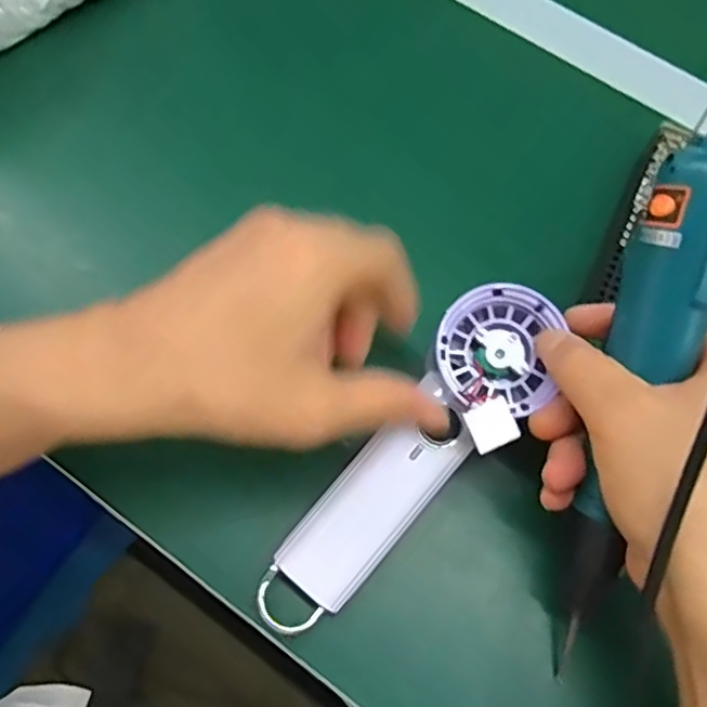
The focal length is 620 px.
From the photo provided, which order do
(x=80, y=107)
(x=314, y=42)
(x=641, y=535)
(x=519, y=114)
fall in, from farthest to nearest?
1. (x=519, y=114)
2. (x=314, y=42)
3. (x=80, y=107)
4. (x=641, y=535)

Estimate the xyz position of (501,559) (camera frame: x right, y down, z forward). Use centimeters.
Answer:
(7.7, 10.7, 31.7)

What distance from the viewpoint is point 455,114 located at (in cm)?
54.8

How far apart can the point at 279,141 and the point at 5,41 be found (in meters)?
0.19

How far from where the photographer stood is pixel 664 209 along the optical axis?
0.24 meters

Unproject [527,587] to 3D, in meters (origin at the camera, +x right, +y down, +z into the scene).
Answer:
(0.089, 0.119, 0.311)

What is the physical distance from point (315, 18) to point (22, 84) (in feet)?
0.67

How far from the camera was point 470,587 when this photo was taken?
1.041ft

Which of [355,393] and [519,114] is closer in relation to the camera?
[355,393]

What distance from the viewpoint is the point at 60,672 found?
1.513 ft

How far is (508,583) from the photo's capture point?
0.31 meters

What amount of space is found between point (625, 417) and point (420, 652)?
0.558 ft

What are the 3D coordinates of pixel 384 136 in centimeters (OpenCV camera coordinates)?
(2.7, -18.3, 53.5)

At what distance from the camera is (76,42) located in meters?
0.43

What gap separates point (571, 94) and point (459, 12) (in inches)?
4.97

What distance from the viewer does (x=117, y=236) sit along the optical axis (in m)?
0.44

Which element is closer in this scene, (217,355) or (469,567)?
(217,355)

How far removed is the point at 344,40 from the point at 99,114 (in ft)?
0.61

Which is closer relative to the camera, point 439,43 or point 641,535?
point 641,535

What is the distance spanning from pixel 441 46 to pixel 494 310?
31.1 cm

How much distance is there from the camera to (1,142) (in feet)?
1.34

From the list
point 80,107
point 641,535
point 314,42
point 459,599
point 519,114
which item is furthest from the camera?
point 519,114

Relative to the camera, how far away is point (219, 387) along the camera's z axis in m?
0.22
